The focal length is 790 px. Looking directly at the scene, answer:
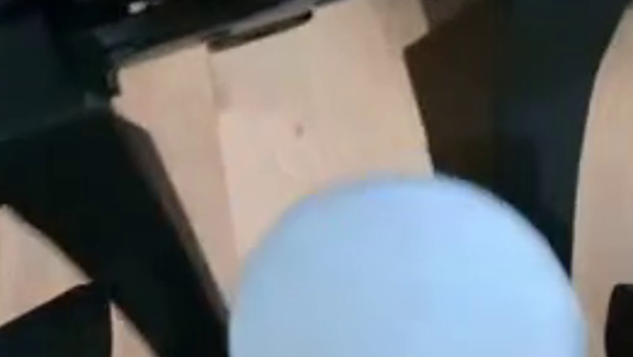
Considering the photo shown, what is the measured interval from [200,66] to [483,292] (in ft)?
0.984

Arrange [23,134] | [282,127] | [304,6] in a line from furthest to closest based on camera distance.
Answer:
[282,127] → [304,6] → [23,134]

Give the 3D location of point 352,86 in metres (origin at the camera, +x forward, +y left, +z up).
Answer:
(0.389, -0.017, 0.045)

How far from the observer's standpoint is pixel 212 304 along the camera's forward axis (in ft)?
0.381

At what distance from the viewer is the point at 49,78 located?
10.2 centimetres

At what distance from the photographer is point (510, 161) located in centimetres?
12.1

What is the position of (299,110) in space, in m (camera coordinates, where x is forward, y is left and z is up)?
(0.373, 0.009, 0.032)

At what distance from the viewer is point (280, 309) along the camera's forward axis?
0.335 feet

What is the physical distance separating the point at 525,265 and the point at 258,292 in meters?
0.035

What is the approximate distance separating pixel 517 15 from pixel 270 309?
0.172 feet

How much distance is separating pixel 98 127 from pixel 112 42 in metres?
0.023

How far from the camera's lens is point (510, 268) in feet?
0.338

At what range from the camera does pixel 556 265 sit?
0.104 meters

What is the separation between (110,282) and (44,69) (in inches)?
1.24

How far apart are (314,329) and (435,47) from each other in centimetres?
6.2

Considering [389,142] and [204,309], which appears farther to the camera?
[389,142]

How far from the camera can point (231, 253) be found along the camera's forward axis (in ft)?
1.037

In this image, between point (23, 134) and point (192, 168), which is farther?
point (192, 168)

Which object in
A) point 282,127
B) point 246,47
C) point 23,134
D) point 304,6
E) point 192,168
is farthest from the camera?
point 246,47

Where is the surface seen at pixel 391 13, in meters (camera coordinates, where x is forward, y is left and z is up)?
(0.429, -0.040, 0.090)

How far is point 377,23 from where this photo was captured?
16.64 inches

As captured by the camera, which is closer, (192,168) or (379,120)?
(192,168)

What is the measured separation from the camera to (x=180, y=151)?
34.7 centimetres
